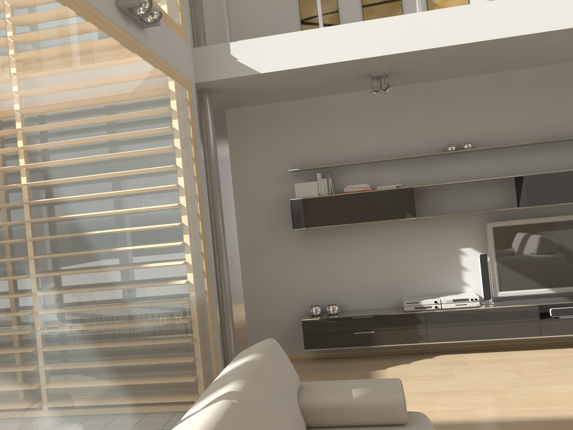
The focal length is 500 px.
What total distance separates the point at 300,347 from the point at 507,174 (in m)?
2.73

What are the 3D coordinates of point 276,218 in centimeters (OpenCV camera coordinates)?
(-11, 3, 526)

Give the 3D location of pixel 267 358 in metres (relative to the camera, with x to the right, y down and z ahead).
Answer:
(-0.09, 0.68, 2.35)

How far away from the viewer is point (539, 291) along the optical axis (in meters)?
4.76

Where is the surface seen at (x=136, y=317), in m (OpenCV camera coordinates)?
(-0.84, 0.58, 2.80)

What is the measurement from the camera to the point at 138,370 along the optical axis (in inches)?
109

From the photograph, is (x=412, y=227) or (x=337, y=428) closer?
(x=337, y=428)

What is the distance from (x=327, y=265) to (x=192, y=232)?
5.95 ft

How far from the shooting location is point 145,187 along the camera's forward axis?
3.07 meters

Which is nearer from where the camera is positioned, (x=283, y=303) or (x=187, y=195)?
(x=187, y=195)

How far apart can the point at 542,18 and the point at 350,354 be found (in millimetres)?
3485

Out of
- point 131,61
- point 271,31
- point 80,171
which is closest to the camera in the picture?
point 80,171

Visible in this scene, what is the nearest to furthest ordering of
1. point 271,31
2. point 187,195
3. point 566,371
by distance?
point 187,195 < point 566,371 < point 271,31

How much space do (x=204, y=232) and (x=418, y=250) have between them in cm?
223

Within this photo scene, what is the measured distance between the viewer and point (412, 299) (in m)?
4.87

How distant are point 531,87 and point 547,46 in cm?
70

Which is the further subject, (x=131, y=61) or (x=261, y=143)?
(x=261, y=143)

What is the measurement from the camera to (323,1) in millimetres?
5152

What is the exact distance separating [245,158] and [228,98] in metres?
0.71

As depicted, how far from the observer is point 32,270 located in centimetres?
197

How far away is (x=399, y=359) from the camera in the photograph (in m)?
4.82

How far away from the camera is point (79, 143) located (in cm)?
240

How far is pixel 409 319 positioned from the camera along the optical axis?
476cm
